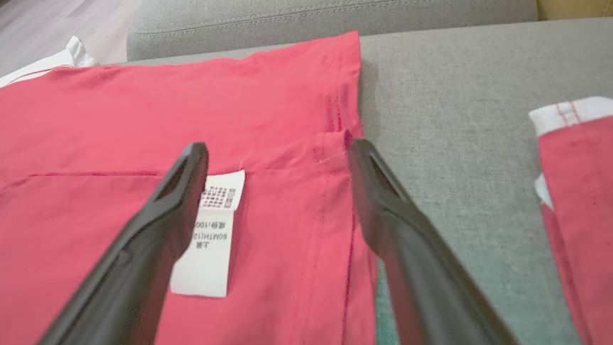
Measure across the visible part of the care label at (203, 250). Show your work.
Physical span ≈ 5.8 cm
Edges: (197, 295), (215, 175)
Span in the image = √((215 - 197)² + (295 - 175)²) = 121 px
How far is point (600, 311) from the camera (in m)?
0.105
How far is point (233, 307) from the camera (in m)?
0.134
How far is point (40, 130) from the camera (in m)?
0.258
